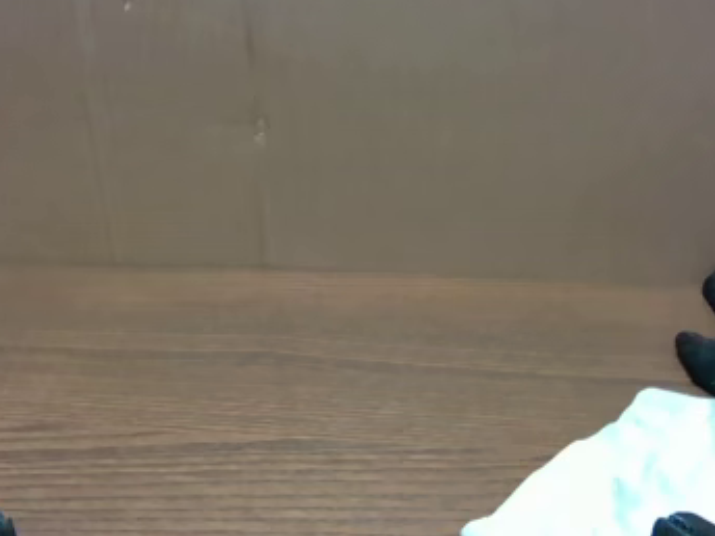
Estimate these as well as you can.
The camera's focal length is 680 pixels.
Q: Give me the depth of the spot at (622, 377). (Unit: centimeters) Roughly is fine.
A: About 48 centimeters.
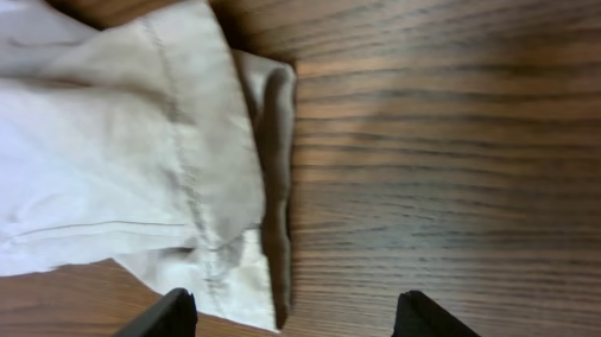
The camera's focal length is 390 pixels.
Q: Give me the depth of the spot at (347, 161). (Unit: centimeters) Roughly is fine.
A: About 17 centimeters.
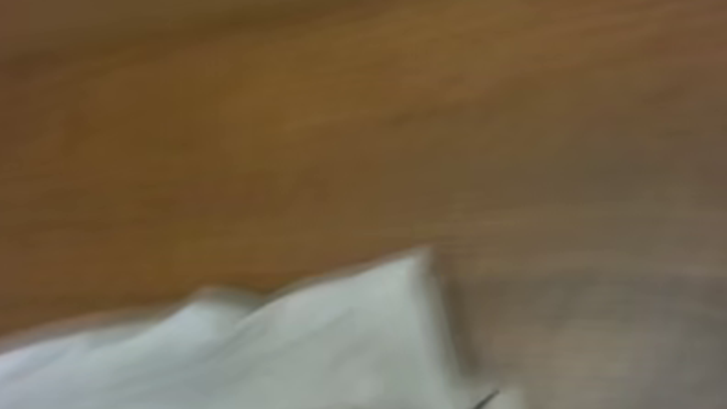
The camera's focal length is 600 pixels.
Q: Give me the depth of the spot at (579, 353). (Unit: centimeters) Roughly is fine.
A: About 21 centimeters.
